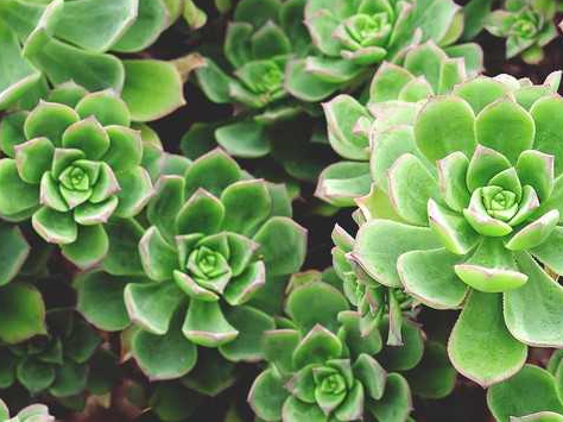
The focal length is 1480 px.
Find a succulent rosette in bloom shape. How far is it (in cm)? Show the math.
Position in the image: (499, 216)
Edges: (475, 79), (518, 369)
Span in the image = √((518 - 475)² + (369 - 79)²) = 293 px
Actual span ≈ 11.0 cm
Distance = focal length · actual span / span in the image = 1480 · 11.0 / 293 = 55.6 cm
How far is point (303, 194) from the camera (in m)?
0.73
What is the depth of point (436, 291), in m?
0.54
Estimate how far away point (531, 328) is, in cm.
54.7
